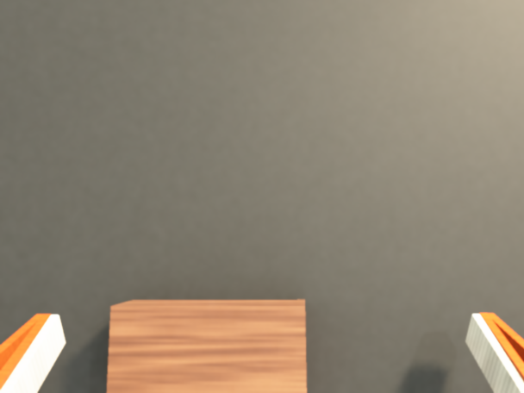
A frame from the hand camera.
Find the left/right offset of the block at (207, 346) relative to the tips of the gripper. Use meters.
left: 0.016 m
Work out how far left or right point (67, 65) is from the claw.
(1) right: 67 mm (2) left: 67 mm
2
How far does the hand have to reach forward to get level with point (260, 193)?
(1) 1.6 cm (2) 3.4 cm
2
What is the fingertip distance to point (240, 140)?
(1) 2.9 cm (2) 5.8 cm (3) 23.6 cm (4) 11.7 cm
2
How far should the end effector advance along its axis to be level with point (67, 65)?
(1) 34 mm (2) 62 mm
2
